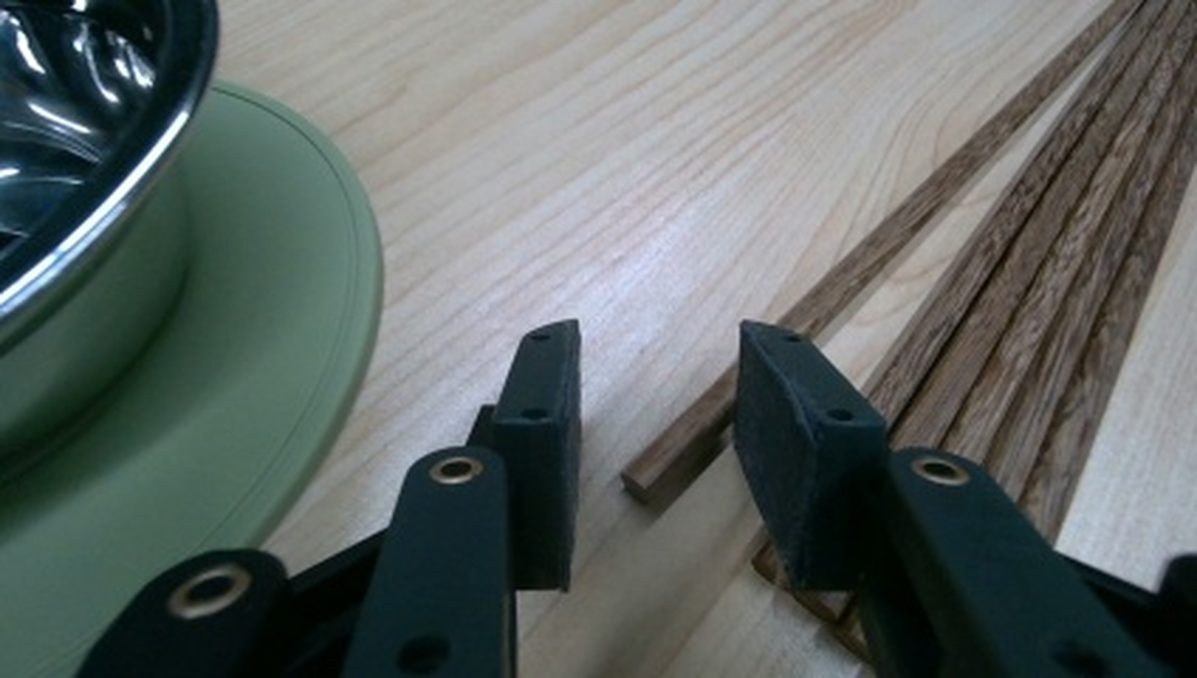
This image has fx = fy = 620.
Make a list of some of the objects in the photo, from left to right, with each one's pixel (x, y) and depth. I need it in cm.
- shiny metal bowl: [97, 97], 11.5 cm
- green round placemat: [261, 360], 11.5 cm
- brown wooden stick: [687, 444], 11.1 cm
- brown wooden stick: [848, 631], 9.3 cm
- brown wooden stick: [921, 385], 11.9 cm
- brown wooden stick: [1014, 447], 11.0 cm
- brown wooden stick: [1051, 487], 10.7 cm
- brown wooden stick: [1110, 204], 14.5 cm

